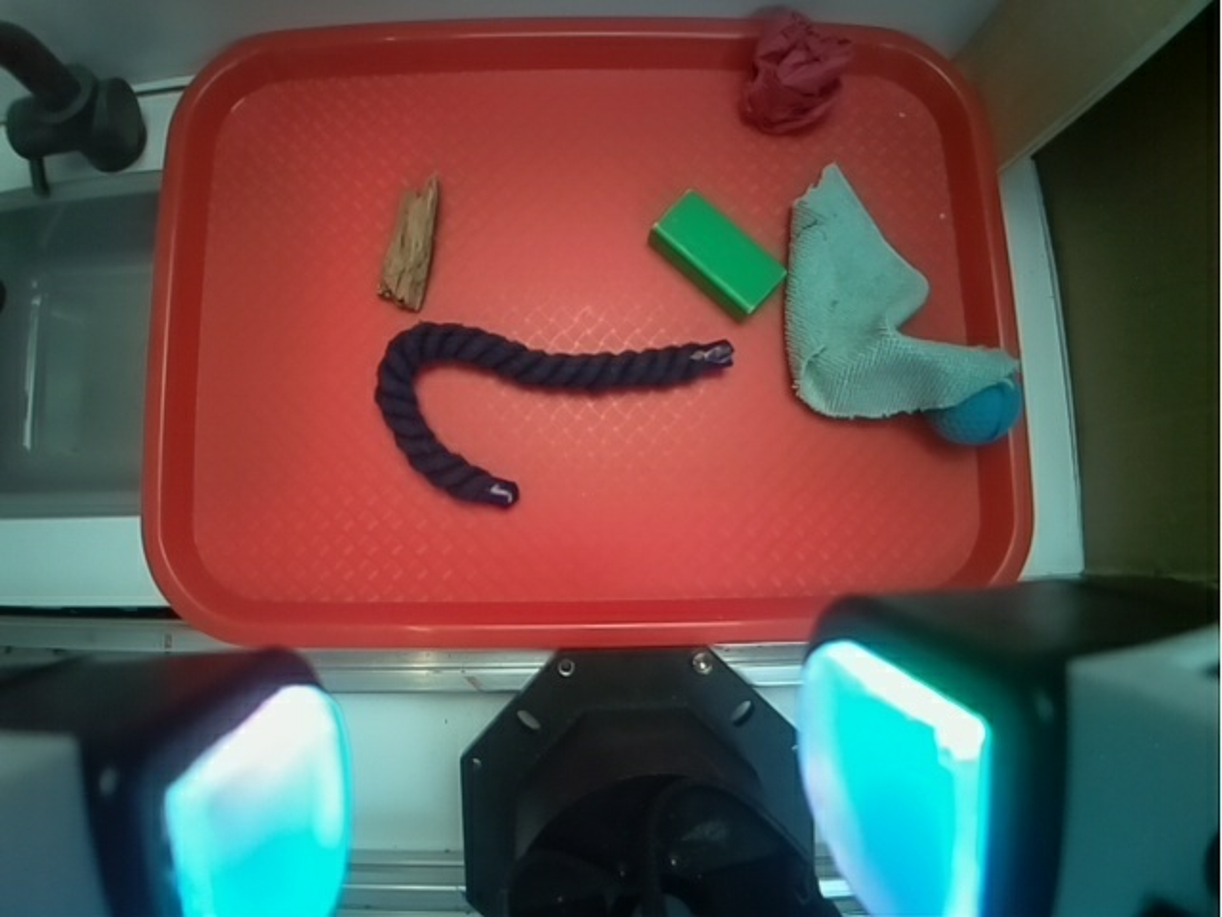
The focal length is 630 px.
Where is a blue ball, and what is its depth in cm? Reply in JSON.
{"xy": [978, 413], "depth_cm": 25.8}
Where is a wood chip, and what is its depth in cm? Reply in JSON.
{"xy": [413, 243], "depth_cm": 28.2}
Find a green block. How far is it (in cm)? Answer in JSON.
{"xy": [716, 251], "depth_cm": 28.6}
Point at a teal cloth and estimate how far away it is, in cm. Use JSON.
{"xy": [860, 314], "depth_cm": 28.2}
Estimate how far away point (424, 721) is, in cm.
27.7
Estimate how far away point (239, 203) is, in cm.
29.9
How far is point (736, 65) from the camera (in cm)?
31.0
